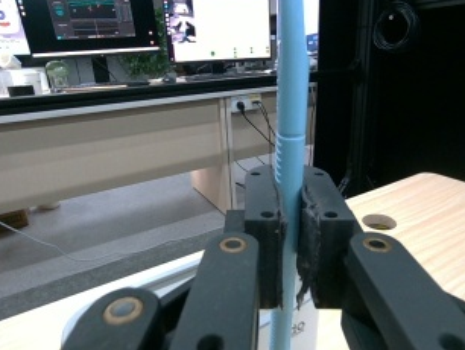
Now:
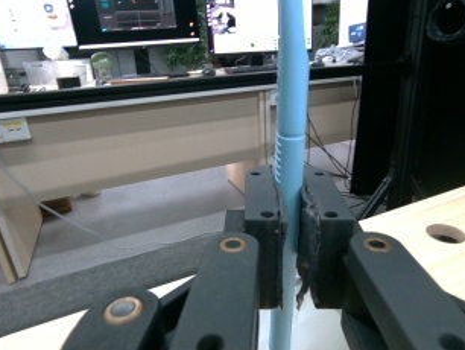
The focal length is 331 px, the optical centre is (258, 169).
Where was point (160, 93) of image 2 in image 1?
[120, 100]
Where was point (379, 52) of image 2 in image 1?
[331, 60]
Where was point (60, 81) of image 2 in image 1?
[11, 90]
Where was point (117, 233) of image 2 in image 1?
[78, 245]
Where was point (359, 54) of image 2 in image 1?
[315, 62]
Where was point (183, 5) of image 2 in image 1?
[141, 14]
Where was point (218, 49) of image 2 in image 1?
[178, 57]
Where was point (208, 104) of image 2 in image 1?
[169, 111]
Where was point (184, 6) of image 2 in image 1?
[143, 15]
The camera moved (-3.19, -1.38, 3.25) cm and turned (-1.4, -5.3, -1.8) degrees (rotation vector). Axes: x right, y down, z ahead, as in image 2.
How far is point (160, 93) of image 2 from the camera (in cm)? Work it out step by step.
Match in image 1: (120, 100)
Lens distortion: small
With the camera's turn undone = (120, 100) rotated by (1.4, 5.3, 1.8) degrees = (156, 90)
Parallax in x = 156 - 160 = -4 px, too small to triangulate
Depth ≈ 92.9 cm
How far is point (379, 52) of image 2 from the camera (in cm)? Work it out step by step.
Match in image 1: (331, 60)
Lens distortion: small
With the camera's turn undone = (331, 60) rotated by (1.4, 5.3, 1.8) degrees = (368, 51)
Parallax in x = 368 - 379 = -11 px
Pixels from centre = 368 - 258 = 110 px
Depth = (focal length · move right - pixels from centre · move ahead) / parallax = (331 · (-3.19) - 110 · 3.25) / (-11) = (-1055.89 - 357.5) / (-11) = -1413.39 / (-11) = 128.5 cm
